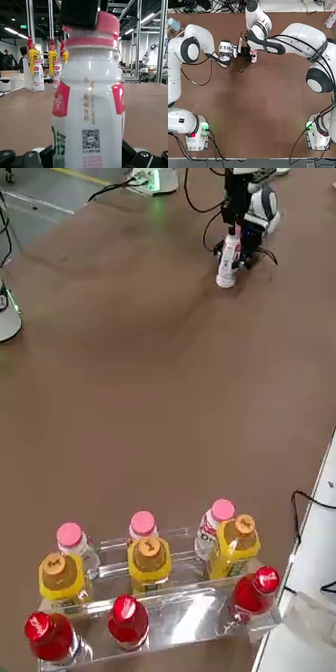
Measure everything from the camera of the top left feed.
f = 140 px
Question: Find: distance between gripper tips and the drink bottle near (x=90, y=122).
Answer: 0.07 meters

